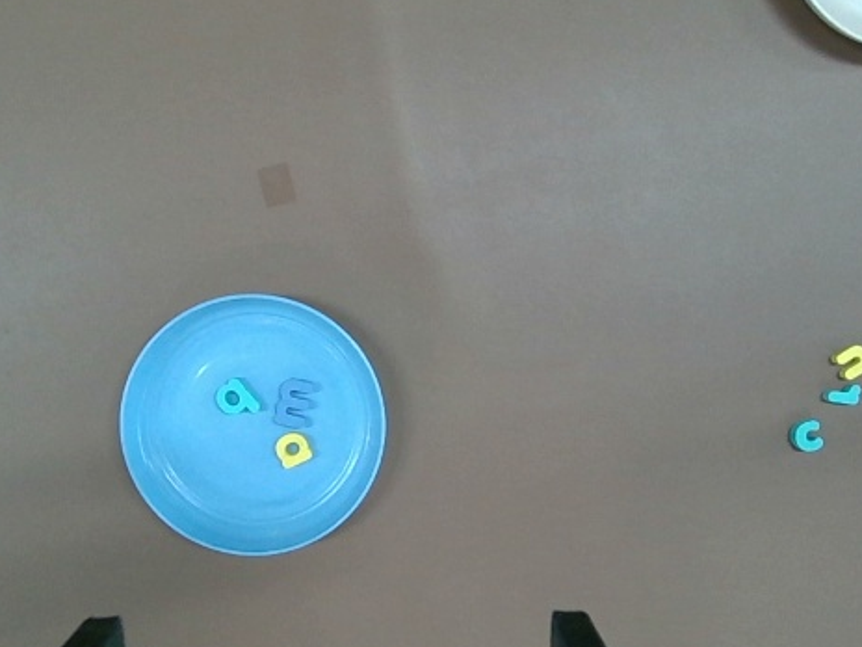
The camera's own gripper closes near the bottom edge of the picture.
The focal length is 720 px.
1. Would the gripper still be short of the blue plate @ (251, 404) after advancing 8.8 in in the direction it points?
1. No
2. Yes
2
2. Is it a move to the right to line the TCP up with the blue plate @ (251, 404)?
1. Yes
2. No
2
